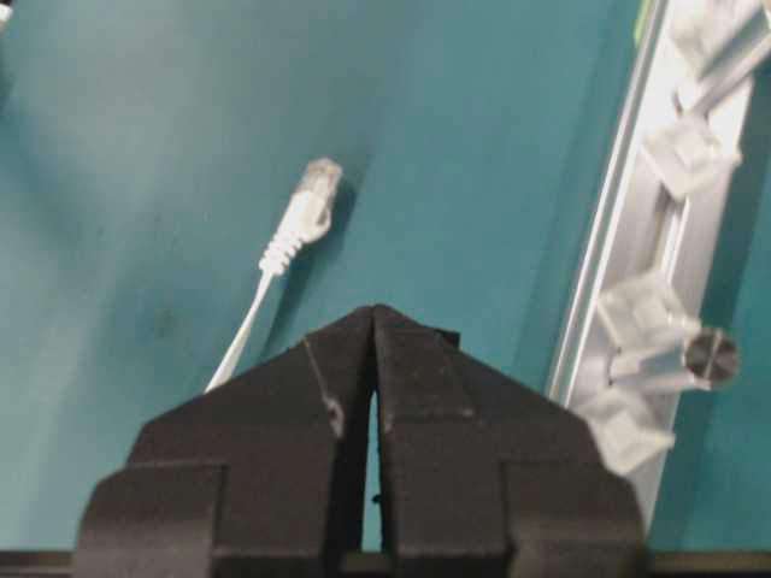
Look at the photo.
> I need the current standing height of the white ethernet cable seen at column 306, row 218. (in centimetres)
Around 1.5cm
